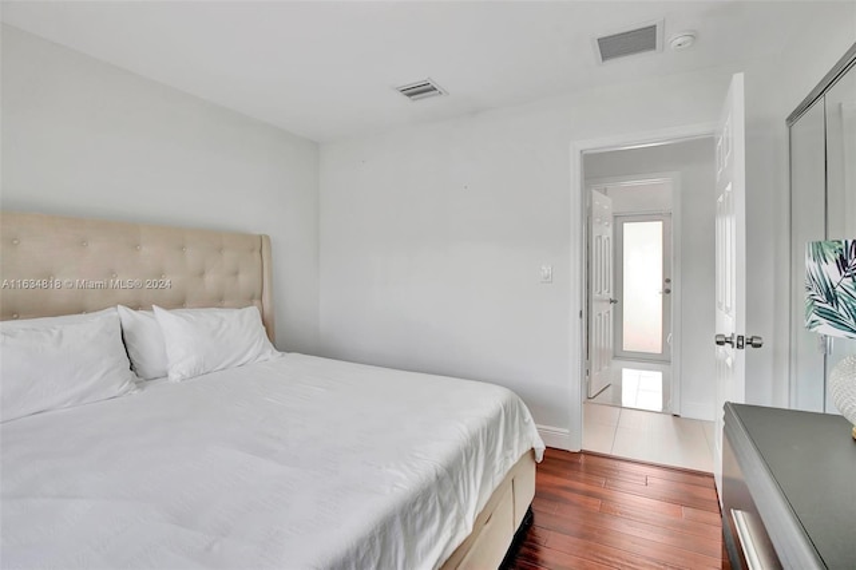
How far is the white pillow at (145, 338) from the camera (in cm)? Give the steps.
Endpoints: (138, 310), (151, 379)
Actual span: about 36.9 cm
Apparent span = sqrt((151 - 138)^2 + (379 - 310)^2) = 70 px
Focal length: about 410 px
Distance from the camera = focal length * actual span / apparent span = 410 * 36.9 / 70 = 216.1 cm
